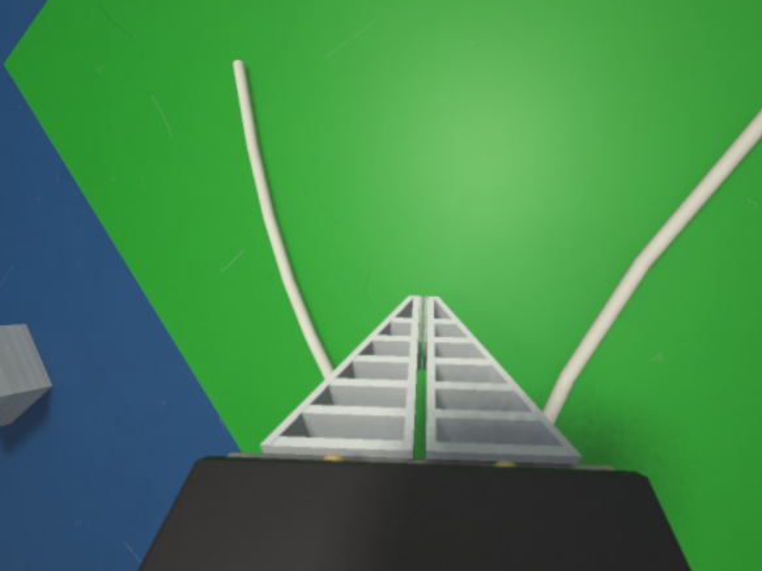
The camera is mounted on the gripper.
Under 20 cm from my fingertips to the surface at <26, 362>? No.
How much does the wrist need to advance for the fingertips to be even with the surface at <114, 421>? That'd be 2.0 cm.
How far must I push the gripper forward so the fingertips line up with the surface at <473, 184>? Around 6.2 cm forward.
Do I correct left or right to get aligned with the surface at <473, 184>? Right, judging by the image.
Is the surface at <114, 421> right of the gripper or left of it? That's left.
